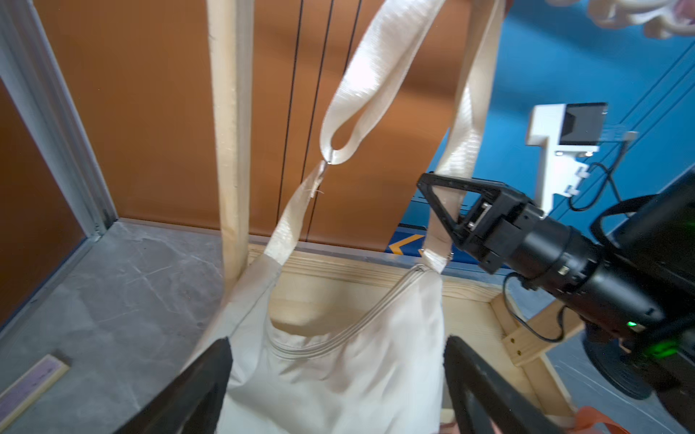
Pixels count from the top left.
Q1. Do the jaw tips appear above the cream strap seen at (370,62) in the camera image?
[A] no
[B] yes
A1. A

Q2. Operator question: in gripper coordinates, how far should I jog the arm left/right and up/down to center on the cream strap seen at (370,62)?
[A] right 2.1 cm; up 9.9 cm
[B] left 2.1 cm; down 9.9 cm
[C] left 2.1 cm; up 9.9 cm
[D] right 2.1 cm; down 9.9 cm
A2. A

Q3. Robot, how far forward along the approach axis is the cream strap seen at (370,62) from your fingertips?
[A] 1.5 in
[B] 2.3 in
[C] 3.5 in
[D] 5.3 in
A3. D

